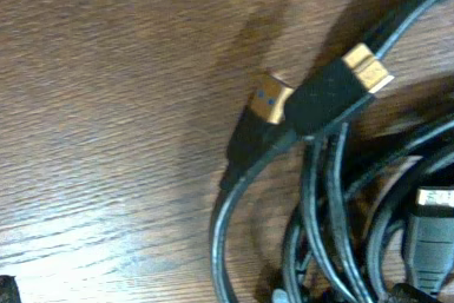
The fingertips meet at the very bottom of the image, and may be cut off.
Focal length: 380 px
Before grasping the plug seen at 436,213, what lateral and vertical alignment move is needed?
6.8 centimeters to the right, then 0.9 centimeters up.
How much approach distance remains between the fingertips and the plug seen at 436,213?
2.5 centimeters.
